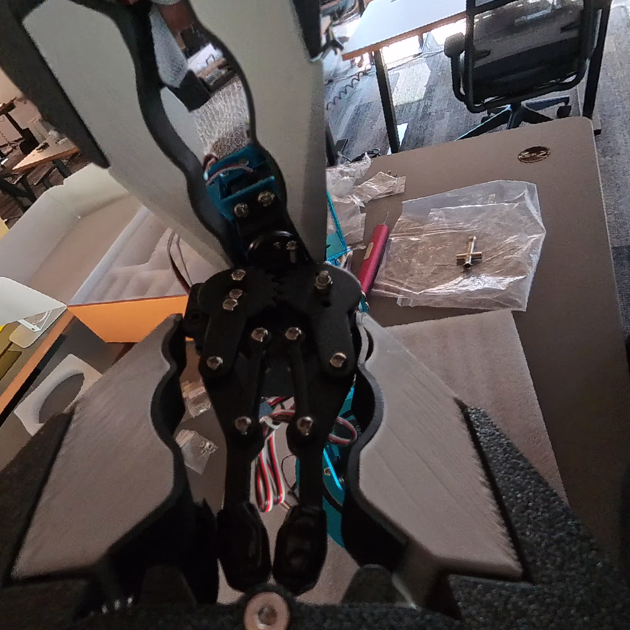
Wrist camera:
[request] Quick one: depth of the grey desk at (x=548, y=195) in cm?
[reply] 52.8 centimetres.
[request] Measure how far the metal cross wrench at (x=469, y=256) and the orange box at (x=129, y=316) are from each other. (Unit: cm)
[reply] 43.4 centimetres.
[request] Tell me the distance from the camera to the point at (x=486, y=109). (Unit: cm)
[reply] 219.7 centimetres.
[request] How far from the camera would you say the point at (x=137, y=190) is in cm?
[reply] 13.2 centimetres.
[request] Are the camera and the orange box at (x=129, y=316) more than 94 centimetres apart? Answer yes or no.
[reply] No.
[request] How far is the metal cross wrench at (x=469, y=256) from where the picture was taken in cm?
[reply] 48.6 centimetres.
